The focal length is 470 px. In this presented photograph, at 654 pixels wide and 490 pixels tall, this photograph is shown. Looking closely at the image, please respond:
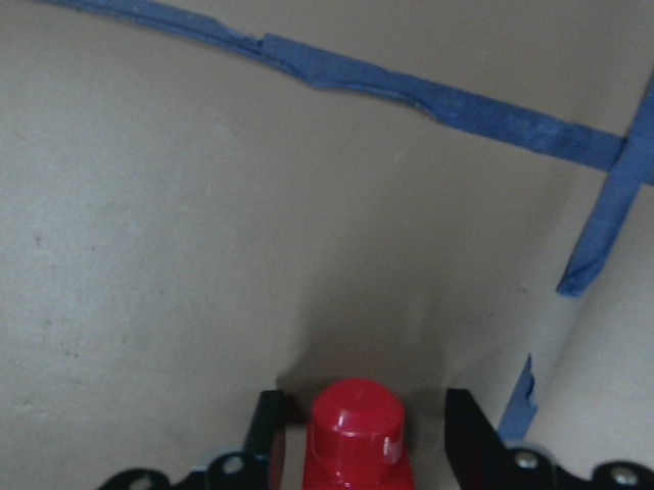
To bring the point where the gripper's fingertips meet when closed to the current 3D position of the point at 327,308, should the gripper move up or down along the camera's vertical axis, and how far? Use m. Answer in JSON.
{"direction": "up", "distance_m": 0.039}

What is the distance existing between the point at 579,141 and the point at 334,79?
69 mm

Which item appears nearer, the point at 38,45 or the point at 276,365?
the point at 38,45

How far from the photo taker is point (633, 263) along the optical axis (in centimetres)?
14.0

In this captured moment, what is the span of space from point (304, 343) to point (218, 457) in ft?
0.151

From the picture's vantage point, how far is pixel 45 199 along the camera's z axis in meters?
0.135

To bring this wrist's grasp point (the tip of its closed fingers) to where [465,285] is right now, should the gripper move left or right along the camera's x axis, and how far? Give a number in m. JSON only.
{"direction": "right", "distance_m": 0.029}

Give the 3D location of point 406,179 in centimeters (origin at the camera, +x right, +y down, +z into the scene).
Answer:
(2.2, -1.9, 13.3)

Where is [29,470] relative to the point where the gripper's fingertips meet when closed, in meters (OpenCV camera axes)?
(-0.116, 0.020, 0.003)

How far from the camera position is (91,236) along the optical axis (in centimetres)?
13.9

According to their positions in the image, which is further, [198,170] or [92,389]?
[92,389]

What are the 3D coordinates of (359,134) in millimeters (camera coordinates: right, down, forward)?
(8, -31, 129)

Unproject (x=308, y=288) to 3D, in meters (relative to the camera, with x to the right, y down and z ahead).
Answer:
(-0.006, 0.013, 0.143)

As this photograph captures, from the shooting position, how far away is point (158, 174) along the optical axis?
0.436 ft

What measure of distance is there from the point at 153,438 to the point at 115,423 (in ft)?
0.044

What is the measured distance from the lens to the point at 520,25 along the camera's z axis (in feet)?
0.395

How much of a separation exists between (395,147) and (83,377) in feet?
0.400

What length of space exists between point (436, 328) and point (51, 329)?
0.394ft

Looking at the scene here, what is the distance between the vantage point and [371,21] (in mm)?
120

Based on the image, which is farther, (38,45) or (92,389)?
(92,389)

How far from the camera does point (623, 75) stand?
0.124m

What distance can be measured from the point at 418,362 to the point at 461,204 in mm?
52

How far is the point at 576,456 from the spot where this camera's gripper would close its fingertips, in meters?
0.074

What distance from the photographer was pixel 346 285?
0.468 feet

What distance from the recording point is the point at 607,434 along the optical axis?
158mm
